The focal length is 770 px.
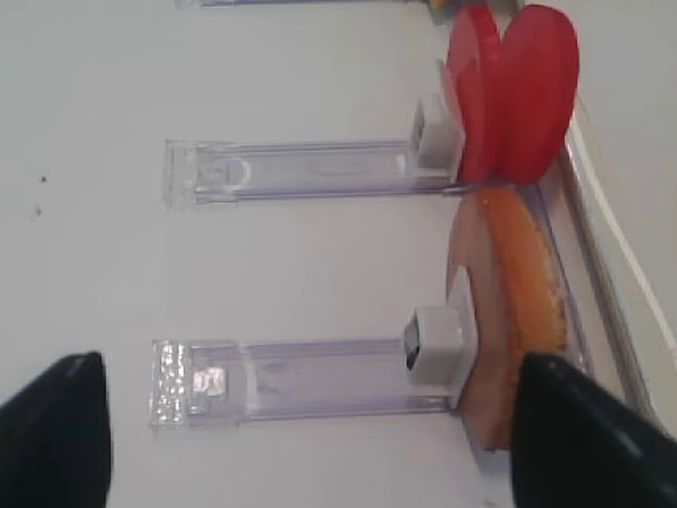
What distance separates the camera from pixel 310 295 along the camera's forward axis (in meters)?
0.359

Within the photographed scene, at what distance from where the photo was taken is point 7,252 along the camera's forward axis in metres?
0.363

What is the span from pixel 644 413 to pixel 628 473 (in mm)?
267

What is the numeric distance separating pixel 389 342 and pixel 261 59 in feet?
0.622

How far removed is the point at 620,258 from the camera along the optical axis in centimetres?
37.9

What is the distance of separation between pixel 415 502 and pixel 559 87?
0.593 feet

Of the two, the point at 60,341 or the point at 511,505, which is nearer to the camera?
the point at 511,505

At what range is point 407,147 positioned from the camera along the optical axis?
1.337ft

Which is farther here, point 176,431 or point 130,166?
point 130,166

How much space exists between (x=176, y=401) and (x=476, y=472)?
126 millimetres

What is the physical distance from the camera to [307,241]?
37.4 cm

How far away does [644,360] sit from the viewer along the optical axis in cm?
35.1

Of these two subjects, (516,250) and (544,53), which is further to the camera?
(544,53)

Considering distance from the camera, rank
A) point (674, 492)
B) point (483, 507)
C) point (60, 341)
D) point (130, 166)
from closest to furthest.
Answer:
1. point (674, 492)
2. point (483, 507)
3. point (60, 341)
4. point (130, 166)

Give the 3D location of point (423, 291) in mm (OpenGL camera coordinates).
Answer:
(39, -17, -363)

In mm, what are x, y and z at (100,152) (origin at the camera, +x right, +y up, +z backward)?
(-124, 53, -397)

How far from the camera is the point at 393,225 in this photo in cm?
38.2

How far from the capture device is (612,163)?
0.410 metres

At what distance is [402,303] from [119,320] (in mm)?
128

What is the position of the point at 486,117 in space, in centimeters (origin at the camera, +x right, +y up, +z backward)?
(6.5, 6.0, -33.9)

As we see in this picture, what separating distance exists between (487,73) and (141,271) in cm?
18.1

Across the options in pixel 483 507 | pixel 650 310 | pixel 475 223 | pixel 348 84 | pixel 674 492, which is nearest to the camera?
pixel 674 492

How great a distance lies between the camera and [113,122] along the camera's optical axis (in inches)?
16.10
